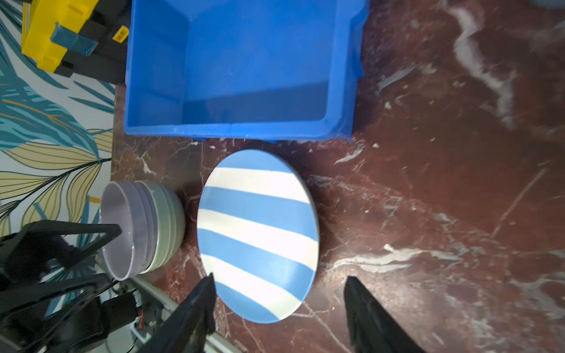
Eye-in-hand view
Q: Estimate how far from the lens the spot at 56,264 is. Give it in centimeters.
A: 27.6 centimeters
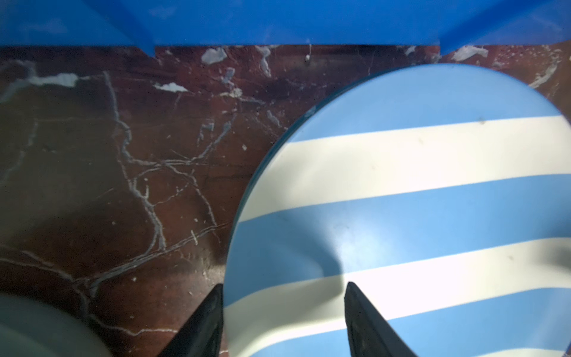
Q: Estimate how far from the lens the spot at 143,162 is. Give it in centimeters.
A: 11.0 centimeters
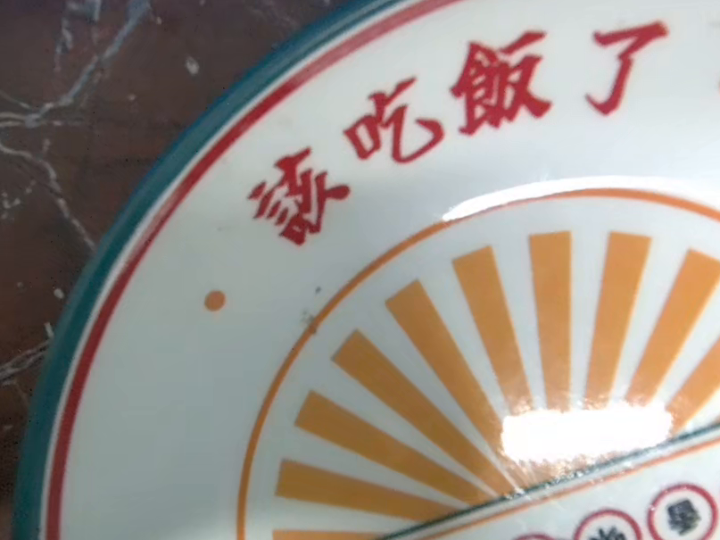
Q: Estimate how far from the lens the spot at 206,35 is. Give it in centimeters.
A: 10.6 centimeters
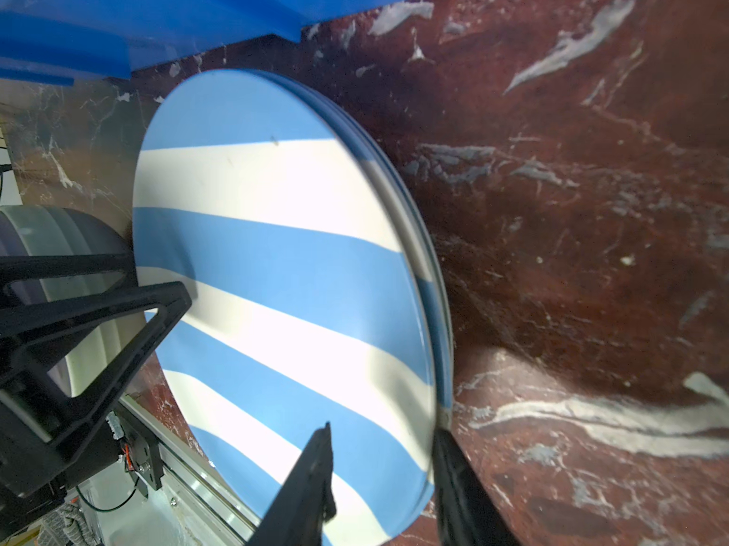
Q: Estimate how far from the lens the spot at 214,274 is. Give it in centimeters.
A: 16.2 centimeters
